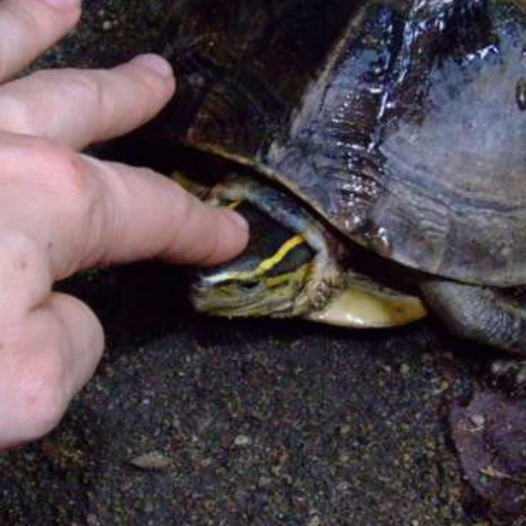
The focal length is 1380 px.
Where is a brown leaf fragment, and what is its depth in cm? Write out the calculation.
Position in the image: (502, 454)
Endpoints: (485, 390), (519, 515)
Apparent size = sqrt((519 - 485)^2 + (515 - 390)^2) = 130 px
Physical size ≈ 4.0 cm
Depth = focal length * physical size / apparent size = 1380 * 4.0 / 130 = 42.5 cm
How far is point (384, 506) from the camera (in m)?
0.413
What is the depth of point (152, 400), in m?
0.429
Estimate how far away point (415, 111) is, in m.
0.404
